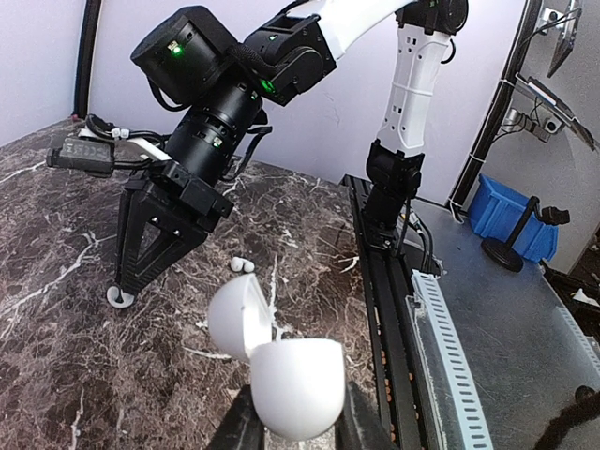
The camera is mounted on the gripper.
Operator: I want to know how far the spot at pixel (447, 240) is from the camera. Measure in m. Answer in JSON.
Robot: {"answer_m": 0.592}
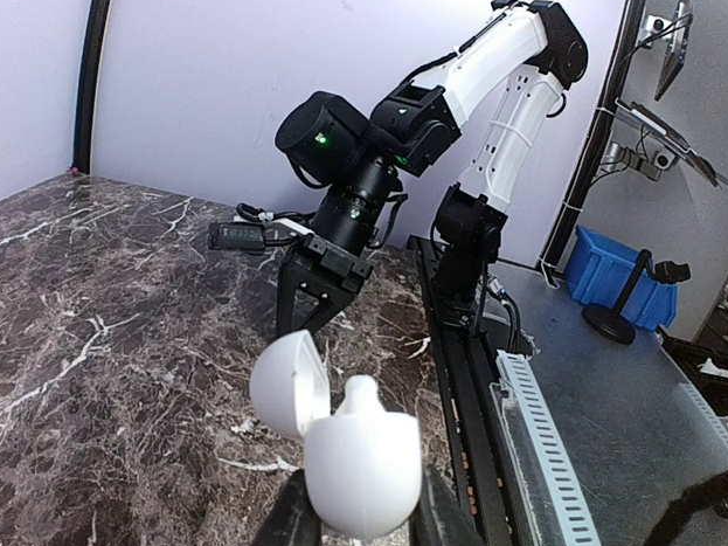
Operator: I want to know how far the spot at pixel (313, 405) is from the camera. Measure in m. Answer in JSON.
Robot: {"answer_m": 0.083}
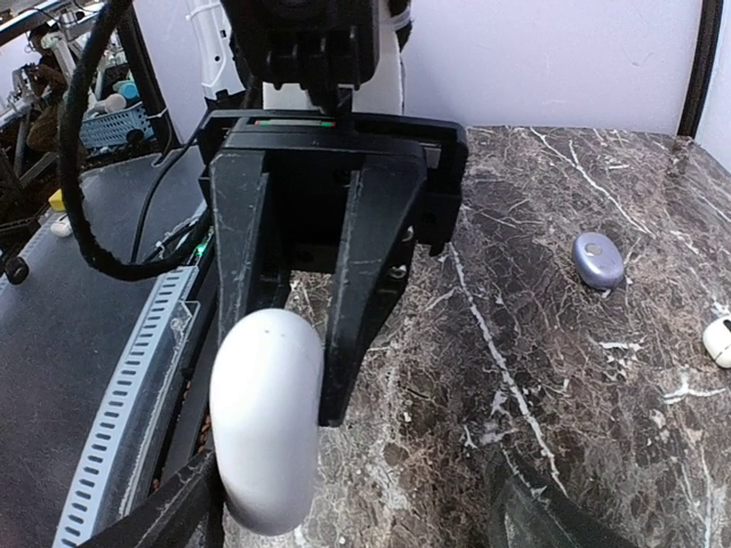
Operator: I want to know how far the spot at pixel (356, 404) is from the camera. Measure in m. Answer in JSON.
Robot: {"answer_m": 0.272}
